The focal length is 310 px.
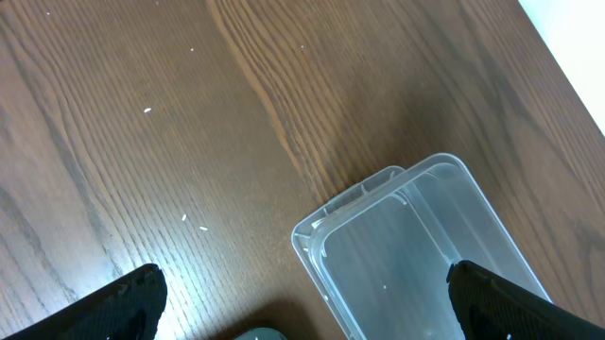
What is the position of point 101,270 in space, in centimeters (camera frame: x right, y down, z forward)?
(-18.8, 9.3, 28.2)

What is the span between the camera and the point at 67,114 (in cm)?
29.9

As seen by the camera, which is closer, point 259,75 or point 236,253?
point 236,253

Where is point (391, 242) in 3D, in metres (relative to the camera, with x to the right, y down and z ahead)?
(0.091, 0.074, 0.319)

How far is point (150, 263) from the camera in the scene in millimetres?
289

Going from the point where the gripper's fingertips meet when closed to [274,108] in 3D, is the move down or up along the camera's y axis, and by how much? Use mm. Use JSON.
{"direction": "up", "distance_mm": 101}

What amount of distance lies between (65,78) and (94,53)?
0.123ft

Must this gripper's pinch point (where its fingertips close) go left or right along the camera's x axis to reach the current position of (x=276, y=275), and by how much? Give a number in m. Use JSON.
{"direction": "left", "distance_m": 0.027}

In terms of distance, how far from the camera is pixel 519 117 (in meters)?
0.370

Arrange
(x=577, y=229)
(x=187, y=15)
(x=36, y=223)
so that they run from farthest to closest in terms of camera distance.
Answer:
(x=577, y=229) → (x=187, y=15) → (x=36, y=223)

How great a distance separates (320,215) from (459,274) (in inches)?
8.97

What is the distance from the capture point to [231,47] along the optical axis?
331mm

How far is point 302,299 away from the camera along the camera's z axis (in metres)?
0.302

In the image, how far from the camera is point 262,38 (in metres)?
0.338

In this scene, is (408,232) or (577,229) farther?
(577,229)

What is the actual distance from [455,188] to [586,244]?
248mm

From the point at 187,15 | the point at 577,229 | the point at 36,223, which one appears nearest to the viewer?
the point at 36,223

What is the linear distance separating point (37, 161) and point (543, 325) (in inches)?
14.98

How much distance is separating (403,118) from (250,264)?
228mm

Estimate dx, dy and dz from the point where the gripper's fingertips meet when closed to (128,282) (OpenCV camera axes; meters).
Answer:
(-0.044, -0.005, -0.018)

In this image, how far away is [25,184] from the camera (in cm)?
28.5

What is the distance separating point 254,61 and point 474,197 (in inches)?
9.87

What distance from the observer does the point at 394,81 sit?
0.352m

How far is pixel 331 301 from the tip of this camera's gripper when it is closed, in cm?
23.1

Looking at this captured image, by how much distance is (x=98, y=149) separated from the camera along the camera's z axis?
0.298 metres

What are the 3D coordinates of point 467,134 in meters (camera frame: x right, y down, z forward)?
(0.190, -0.042, 0.356)

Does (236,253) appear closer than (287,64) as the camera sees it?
Yes
